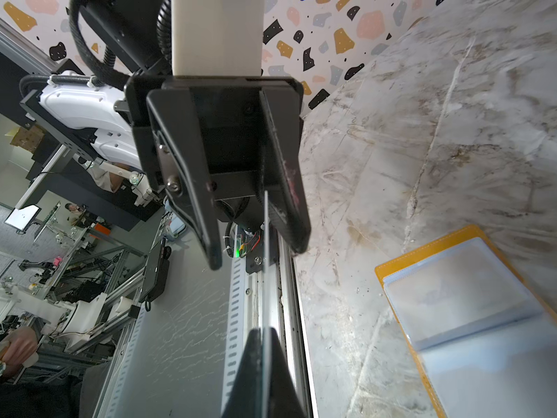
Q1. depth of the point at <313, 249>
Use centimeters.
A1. 35.8

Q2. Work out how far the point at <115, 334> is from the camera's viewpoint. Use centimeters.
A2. 67.5

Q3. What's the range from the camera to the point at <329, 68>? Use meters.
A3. 0.585

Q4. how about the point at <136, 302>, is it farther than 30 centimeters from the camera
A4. yes

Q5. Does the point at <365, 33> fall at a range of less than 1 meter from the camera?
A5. yes

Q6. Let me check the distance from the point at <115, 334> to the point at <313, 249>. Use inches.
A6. 27.4

